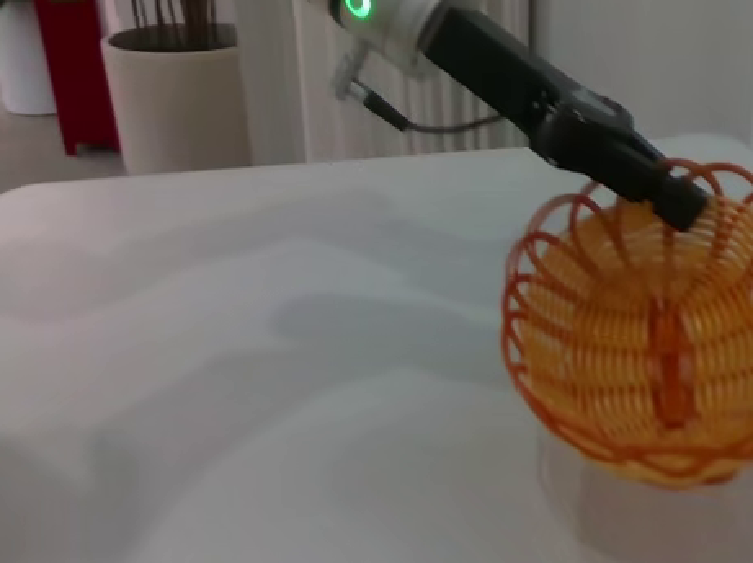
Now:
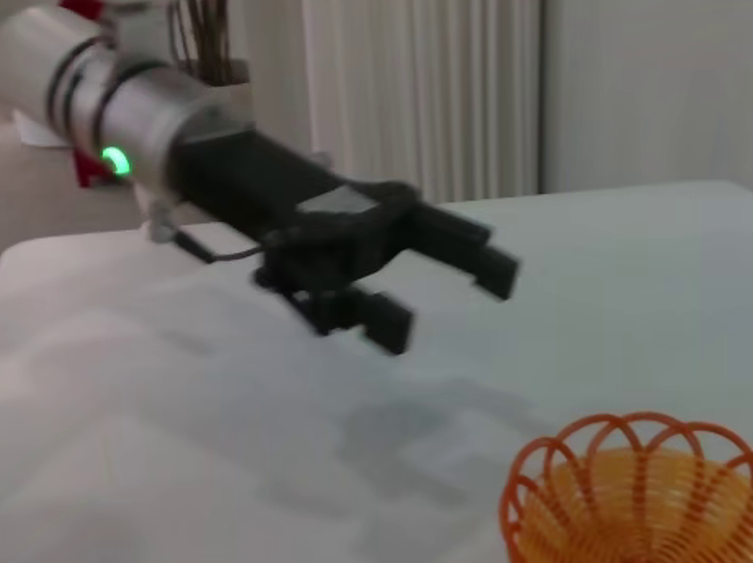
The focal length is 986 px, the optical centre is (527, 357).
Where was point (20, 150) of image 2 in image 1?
[5, 119]
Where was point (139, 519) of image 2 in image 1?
[139, 445]
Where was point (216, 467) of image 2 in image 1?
[214, 398]
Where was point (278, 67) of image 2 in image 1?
[267, 27]
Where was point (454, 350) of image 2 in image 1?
[448, 291]
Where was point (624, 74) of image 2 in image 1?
[615, 31]
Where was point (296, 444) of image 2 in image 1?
[292, 377]
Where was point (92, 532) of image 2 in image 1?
[92, 457]
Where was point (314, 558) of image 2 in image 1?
[312, 481]
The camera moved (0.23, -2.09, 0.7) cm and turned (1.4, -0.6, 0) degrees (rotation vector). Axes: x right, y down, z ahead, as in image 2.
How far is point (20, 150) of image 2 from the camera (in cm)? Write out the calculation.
Same point in image 1: (5, 119)
Lens distortion: small
Corrected for the turn = (5, 119) rotated by (-1.4, 0.6, 0) degrees = (21, 146)
Parallax in y = 146 − 150 = -4 px, too small to triangulate
Depth ≈ 312.7 cm
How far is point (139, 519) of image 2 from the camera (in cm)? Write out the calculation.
Same point in image 1: (139, 445)
Lens distortion: small
Corrected for the turn = (139, 445) rotated by (-1.4, 0.6, 0) degrees = (150, 469)
Parallax in y = 469 − 519 = -50 px
Pixels from centre = 469 − 357 = 112 px
Depth = (focal length × move down − pixels from centre × move ahead) / parallax = (986 × (-2.09) − 112 × 0.7) / (-50) = (-2060.74 − 78.4) / (-50) = -2139.14 / (-50) = 42.8 cm
